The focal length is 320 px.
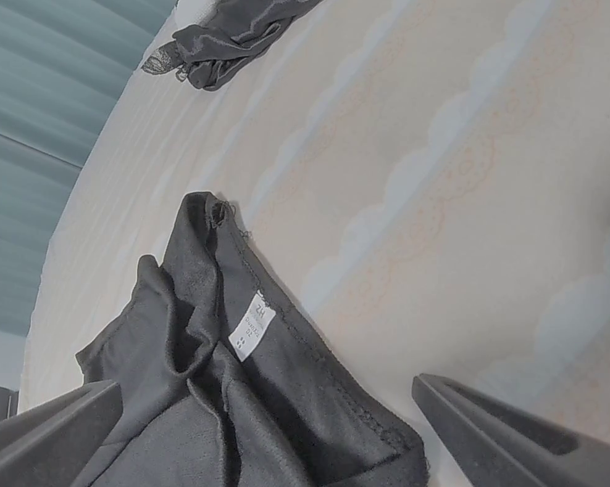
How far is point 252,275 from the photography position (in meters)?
0.16

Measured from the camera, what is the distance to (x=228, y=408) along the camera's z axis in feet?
0.43

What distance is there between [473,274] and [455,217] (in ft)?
0.07

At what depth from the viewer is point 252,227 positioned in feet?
0.61

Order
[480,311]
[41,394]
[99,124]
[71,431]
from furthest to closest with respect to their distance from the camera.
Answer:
[99,124]
[41,394]
[480,311]
[71,431]

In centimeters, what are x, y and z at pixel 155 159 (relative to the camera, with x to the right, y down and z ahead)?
(-18.3, -10.4, 36.0)

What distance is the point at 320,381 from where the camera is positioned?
0.396 ft

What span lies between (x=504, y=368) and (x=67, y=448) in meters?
0.12

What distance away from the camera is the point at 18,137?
1.11 m

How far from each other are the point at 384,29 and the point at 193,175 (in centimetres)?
18.8

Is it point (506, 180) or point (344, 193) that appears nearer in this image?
point (506, 180)

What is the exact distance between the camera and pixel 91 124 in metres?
1.27

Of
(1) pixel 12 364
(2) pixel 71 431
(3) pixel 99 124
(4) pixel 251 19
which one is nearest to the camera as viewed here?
(2) pixel 71 431

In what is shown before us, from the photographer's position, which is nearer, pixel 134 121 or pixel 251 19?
pixel 251 19

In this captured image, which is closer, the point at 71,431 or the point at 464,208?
the point at 71,431

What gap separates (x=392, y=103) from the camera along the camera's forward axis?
14.1 centimetres

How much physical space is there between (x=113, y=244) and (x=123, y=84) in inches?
50.11

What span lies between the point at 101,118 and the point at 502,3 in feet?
5.43

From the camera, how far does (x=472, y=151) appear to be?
0.11 m

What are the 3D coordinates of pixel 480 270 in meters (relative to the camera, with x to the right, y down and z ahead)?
(0.056, 0.009, 0.098)

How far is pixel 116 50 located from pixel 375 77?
1.51m

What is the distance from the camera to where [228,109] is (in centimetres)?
26.0

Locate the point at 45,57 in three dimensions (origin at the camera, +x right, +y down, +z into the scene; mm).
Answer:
(-1100, -803, 968)
